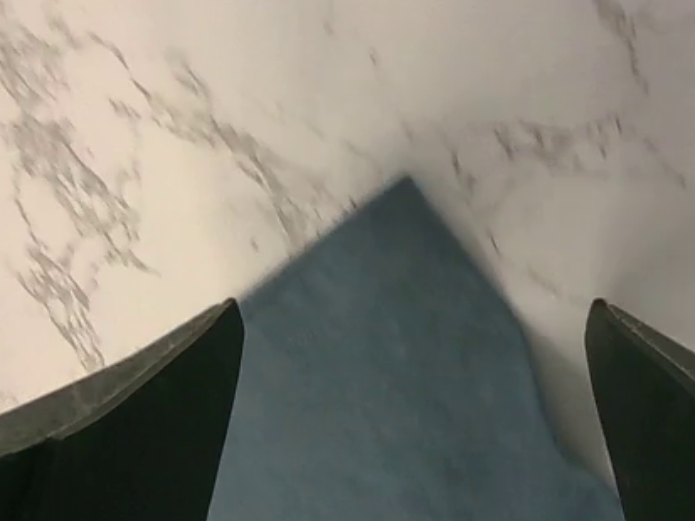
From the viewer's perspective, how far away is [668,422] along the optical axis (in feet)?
0.323

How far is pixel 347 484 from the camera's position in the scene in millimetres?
200

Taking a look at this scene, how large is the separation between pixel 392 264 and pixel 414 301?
1.1cm

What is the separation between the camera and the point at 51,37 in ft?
0.716

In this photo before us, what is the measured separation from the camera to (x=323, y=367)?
194 mm

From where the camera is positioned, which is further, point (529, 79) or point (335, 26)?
point (335, 26)

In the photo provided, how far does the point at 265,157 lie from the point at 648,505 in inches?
5.12

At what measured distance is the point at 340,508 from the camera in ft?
0.668

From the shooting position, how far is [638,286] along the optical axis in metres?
0.146

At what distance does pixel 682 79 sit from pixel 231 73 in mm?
119

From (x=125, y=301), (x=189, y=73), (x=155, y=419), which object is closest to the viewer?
(x=155, y=419)

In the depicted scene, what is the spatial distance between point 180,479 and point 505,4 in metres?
0.120

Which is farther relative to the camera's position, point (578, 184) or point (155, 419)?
point (578, 184)

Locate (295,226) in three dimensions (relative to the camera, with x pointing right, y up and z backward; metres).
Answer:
(-0.014, 0.010, -0.188)

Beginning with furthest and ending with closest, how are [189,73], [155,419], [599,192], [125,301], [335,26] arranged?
[125,301] > [189,73] > [335,26] > [599,192] > [155,419]

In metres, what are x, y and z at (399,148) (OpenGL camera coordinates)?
(0.014, 0.029, -0.167)

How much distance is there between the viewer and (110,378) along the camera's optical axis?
0.352 ft

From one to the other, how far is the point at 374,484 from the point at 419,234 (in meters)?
0.077

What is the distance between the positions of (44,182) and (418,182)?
0.139 m

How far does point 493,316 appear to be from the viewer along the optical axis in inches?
6.49

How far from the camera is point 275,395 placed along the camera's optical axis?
20.6 centimetres

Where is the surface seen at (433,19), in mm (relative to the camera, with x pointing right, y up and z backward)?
(21, 58, -155)

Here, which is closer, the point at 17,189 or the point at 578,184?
the point at 578,184
